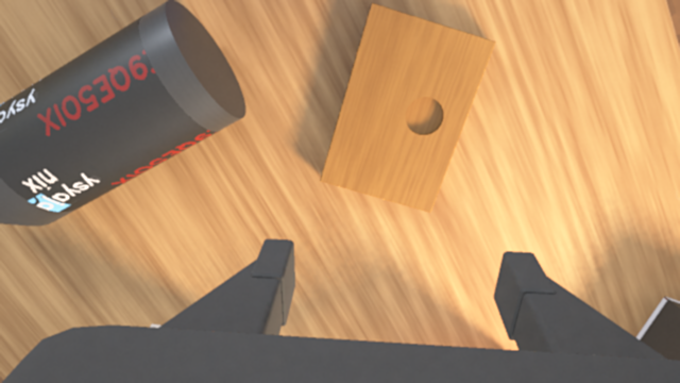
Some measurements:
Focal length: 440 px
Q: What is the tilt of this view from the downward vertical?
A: 18 deg
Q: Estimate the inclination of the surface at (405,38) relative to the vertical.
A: 90 deg
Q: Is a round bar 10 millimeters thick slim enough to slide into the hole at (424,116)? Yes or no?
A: Yes
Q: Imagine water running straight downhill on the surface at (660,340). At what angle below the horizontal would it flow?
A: 90 deg
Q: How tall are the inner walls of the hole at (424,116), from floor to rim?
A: 4 millimeters
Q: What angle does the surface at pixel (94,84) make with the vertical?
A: 67 deg
